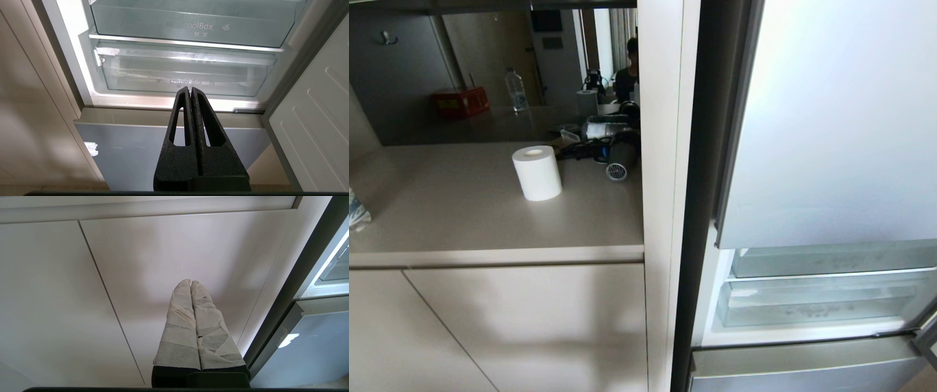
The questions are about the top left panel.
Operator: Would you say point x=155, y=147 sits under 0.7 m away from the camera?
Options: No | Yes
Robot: Yes
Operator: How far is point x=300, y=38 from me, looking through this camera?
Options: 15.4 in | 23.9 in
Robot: 15.4 in
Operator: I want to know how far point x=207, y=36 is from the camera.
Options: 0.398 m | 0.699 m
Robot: 0.398 m
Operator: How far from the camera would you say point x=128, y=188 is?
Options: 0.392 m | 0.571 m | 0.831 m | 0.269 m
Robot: 0.831 m
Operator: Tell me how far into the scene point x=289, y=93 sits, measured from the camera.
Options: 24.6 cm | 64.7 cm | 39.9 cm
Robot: 39.9 cm
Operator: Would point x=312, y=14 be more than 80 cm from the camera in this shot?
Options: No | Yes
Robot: No
